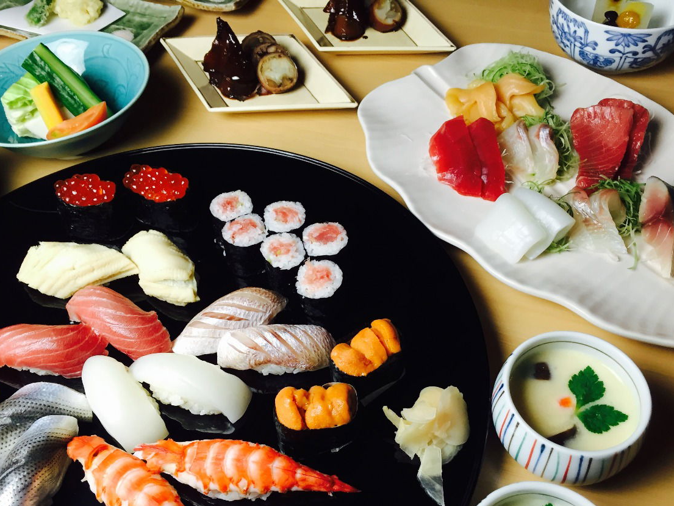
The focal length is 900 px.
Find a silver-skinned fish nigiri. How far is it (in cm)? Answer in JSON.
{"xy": [29, 477], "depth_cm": 47.2}
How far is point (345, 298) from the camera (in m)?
0.573
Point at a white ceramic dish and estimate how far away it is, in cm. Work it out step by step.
Location: (292, 100)
Opposite edges: (167, 52), (354, 100)
Apparent size = √((354 − 167)² + (100 − 52)²) = 193 px
Physical size ≈ 15.3 cm
Distance = focal length × physical size / apparent size = 900 × 15.3 / 193 = 71.3 cm
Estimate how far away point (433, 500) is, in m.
0.470
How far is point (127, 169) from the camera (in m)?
0.641
